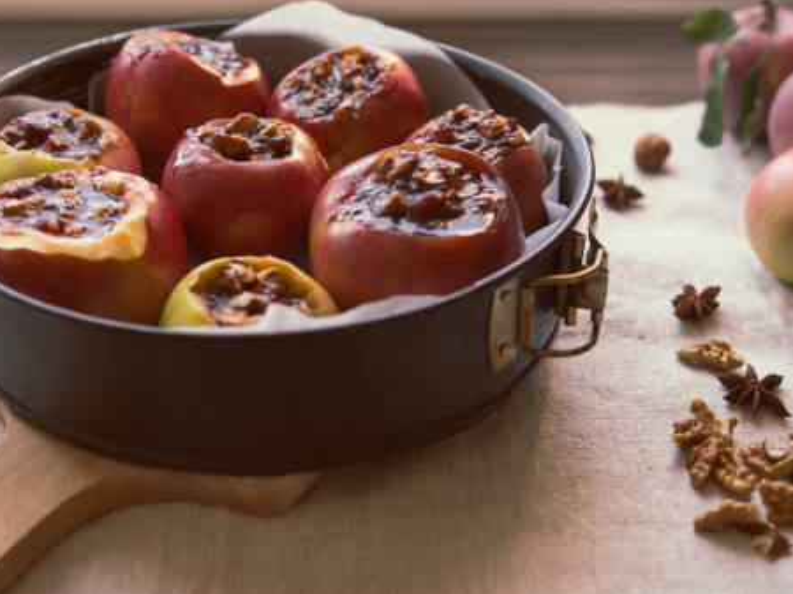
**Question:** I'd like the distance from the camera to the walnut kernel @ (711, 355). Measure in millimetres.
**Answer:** About 640 mm.

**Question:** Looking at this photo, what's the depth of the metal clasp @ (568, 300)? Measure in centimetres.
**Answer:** About 58.4 cm.

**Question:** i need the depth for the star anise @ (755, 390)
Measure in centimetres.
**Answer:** About 62.0 cm.

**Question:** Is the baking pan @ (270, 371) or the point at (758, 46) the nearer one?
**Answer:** The baking pan @ (270, 371).

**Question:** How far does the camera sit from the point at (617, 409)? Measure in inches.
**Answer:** About 24.3 in.

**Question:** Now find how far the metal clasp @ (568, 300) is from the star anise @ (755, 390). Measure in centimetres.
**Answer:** About 8.8 cm.

